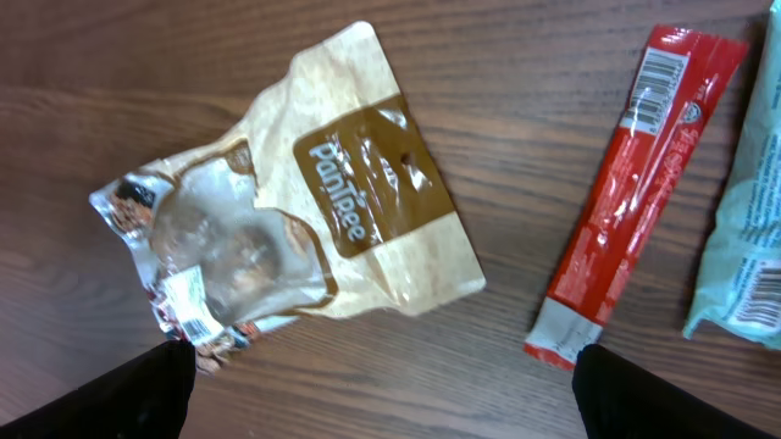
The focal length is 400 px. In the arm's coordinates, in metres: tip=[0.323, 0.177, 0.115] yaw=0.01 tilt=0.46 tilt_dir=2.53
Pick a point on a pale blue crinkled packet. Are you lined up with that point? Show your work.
Pale blue crinkled packet: pixel (738, 281)
Spot straight below the gripper: (477, 248)
Gap right in the image ≈ 0.103 m
Gap up in the image ≈ 0.002 m
Image right, in the arm's axes = (cos(yaw), sin(yaw)) = (cos(0.01), sin(0.01)) = (1.000, 0.010)
Image up, in the arm's axes = (-sin(yaw), cos(yaw)) = (-0.010, 1.000)
Move = gap right · image right + gap up · image up = 0.103 · (1.000, 0.010) + 0.002 · (-0.010, 1.000) = (0.103, 0.003) m
Goal = tip + move = (0.323, 0.177) + (0.103, 0.003) = (0.426, 0.180) m
Distance to move = √(0.103² + 0.003²) = 0.103 m
Lined up (within 0.02 m)? 0.103 ≥ 0.02, so no
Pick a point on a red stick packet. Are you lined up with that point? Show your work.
Red stick packet: pixel (692, 60)
Spot straight below the gripper: (477, 248)
Gap right in the image ≈ 0.084 m
Gap up in the image ≈ 0.087 m
Image right, in the arm's axes = (cos(yaw), sin(yaw)) = (cos(0.01), sin(0.01)) = (1.000, 0.010)
Image up, in the arm's axes = (-sin(yaw), cos(yaw)) = (-0.010, 1.000)
Move = gap right · image right + gap up · image up = 0.084 · (1.000, 0.010) + 0.087 · (-0.010, 1.000) = (0.083, 0.088) m
Goal = tip + move = (0.323, 0.177) + (0.083, 0.088) = (0.406, 0.265) m
Distance to move = √(0.083² + 0.088²) = 0.121 m
Lined up (within 0.02 m)? 0.121 ≥ 0.02, so no
